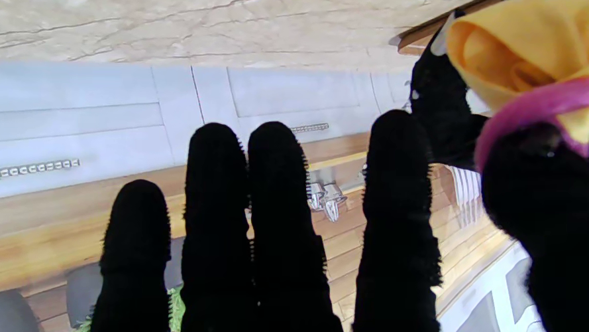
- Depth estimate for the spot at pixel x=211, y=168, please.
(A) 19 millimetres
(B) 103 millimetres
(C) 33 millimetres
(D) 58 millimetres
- B
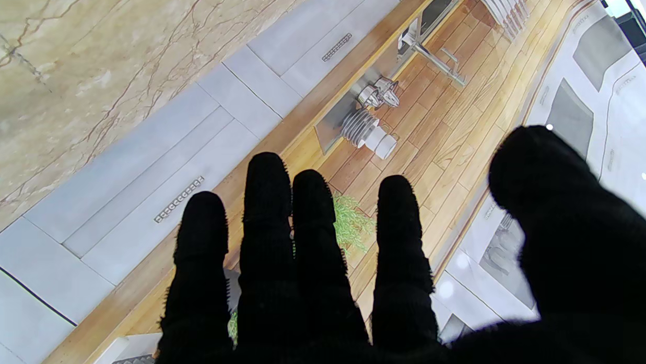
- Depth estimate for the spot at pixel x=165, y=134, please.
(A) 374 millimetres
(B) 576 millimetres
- A
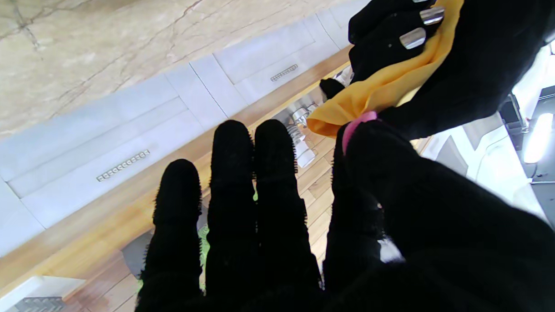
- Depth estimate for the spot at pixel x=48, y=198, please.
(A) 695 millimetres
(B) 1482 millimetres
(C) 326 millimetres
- C
